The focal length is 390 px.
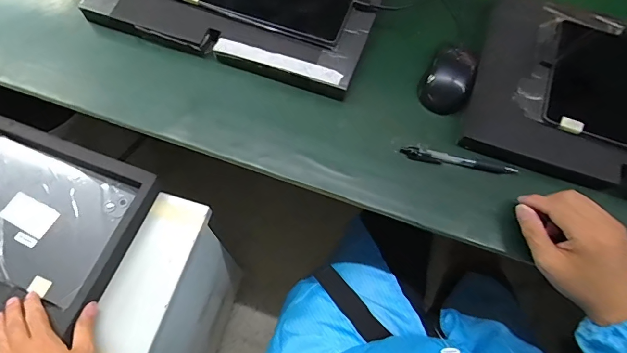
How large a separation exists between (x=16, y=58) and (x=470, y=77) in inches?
24.05

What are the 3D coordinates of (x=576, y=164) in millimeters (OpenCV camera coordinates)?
(307, -14, 460)

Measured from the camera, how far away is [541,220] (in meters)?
0.423

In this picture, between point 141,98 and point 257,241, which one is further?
point 257,241

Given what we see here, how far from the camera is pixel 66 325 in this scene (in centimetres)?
46.8

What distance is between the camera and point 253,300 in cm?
107.0

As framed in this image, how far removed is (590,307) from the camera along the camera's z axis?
1.333 ft

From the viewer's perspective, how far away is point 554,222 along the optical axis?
0.415 m

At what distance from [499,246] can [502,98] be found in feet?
0.619

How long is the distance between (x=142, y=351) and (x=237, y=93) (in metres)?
0.351

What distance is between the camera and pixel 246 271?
106.9cm

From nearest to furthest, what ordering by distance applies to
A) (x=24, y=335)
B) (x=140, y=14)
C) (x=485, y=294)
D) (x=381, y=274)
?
(x=24, y=335)
(x=140, y=14)
(x=381, y=274)
(x=485, y=294)

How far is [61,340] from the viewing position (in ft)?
1.475

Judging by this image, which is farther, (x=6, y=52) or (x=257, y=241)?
(x=257, y=241)

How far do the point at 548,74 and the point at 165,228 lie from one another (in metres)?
0.565

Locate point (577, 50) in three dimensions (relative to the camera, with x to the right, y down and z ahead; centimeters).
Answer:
(36.4, -17.5, 53.9)

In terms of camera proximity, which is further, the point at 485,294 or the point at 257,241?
the point at 257,241

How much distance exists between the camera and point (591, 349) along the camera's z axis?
0.408 metres

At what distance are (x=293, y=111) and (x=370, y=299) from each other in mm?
285

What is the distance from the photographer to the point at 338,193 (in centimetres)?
46.6

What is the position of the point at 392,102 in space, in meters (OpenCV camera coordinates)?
(0.103, -0.098, 0.511)

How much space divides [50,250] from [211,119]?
0.289 metres

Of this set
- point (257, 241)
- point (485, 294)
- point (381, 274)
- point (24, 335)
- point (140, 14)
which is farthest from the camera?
point (257, 241)
